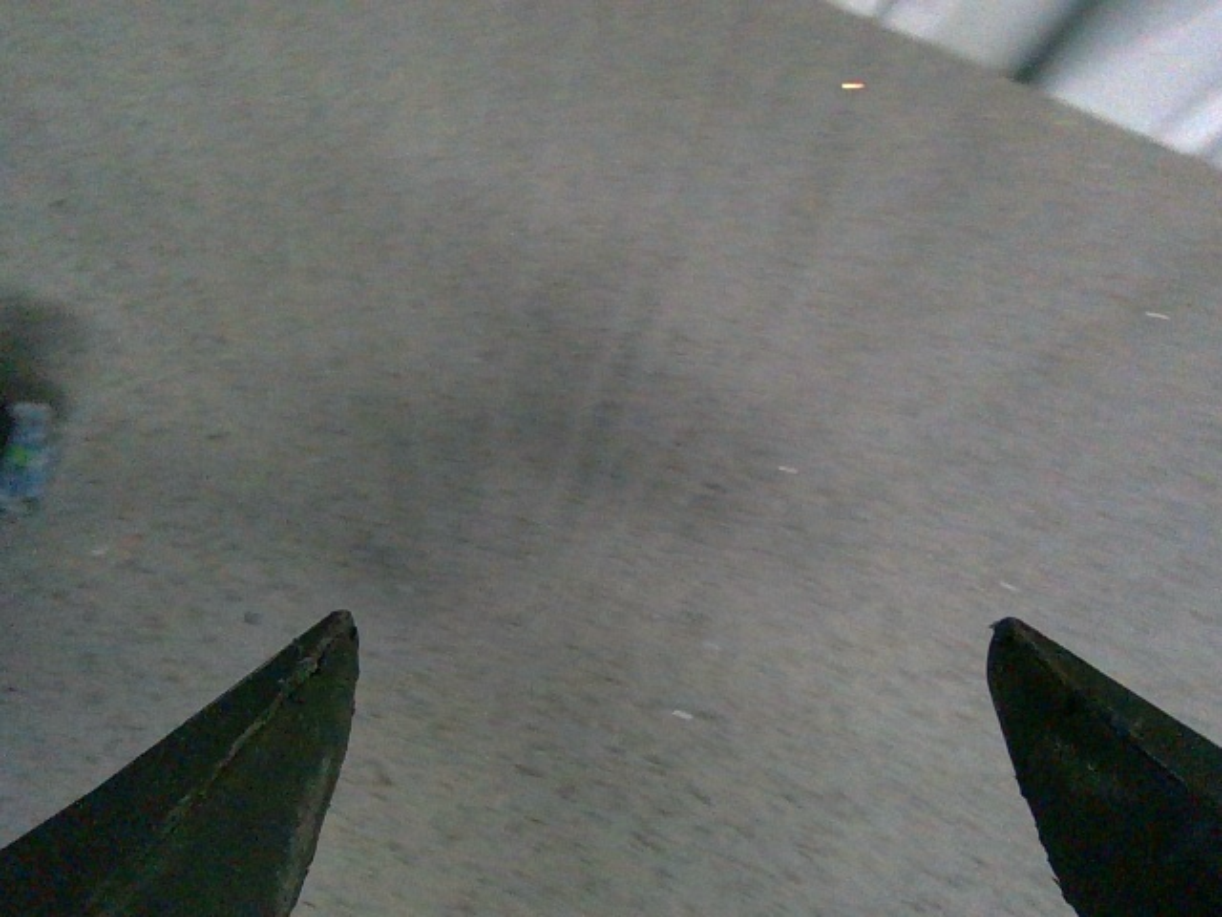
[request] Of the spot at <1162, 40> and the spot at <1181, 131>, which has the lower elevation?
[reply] The spot at <1181, 131>
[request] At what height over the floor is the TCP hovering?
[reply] 18.3 centimeters
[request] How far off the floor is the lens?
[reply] 28.1 centimeters
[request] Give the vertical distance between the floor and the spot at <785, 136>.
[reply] 0.0 centimeters
